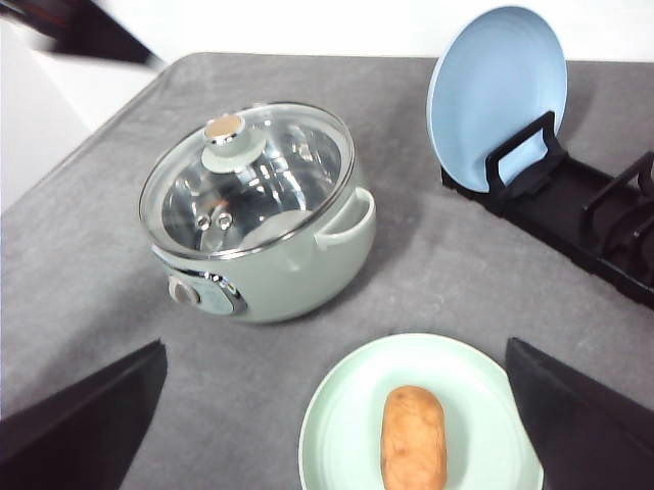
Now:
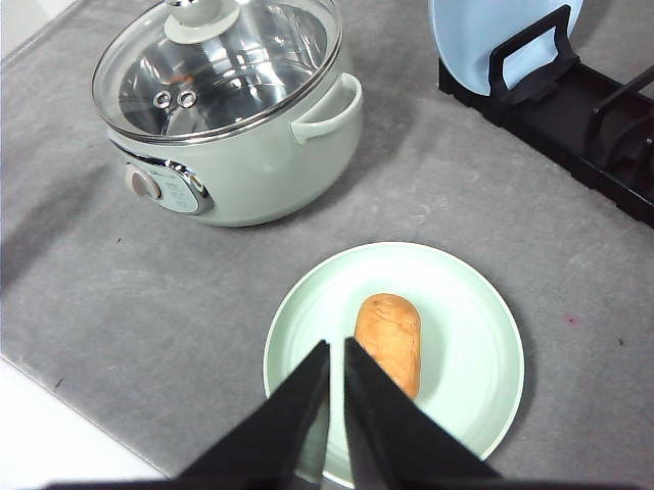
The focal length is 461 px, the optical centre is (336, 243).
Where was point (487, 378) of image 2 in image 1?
[511, 465]
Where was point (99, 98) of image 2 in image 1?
[145, 215]
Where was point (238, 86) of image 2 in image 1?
[262, 191]
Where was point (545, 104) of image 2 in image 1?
[540, 196]
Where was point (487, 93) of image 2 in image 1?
[487, 190]
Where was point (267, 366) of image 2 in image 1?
[302, 462]
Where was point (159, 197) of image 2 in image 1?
[198, 302]
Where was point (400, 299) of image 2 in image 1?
[422, 391]
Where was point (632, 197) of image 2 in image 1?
[629, 282]
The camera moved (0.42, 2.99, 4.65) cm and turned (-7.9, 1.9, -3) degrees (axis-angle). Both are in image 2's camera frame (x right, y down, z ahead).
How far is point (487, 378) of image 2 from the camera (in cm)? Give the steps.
In image 1: (511, 465)
Lens distortion: small
Without the rotation = (511, 465) rotated by (7.9, -1.9, 3) degrees = (475, 397)
Shift in y = 397 − 378 = 19 px
Pixels from centre = 397 − 243 = 154 px
Depth = (focal length × move down − pixels from centre × move ahead) ÷ shift = (461 × 2.99 − 154 × 4.65) ÷ 19 = (1378.39 − 716.1) ÷ 19 = 662.29 ÷ 19 = 34.9 cm
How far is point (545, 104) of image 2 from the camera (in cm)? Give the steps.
In image 1: (540, 196)
Lens distortion: small
Without the rotation = (540, 196) rotated by (7.9, -1.9, 3) degrees = (530, 142)
Shift in y = 142 − 104 = 38 px
Pixels from centre = 142 − 243 = -101 px
Depth = (focal length × move down − pixels from centre × move ahead) ÷ shift = (461 × 2.99 − (-101) × 4.65) ÷ 38 = (1378.39 − (-469.65)) ÷ 38 = 1848.04 ÷ 38 = 48.6 cm
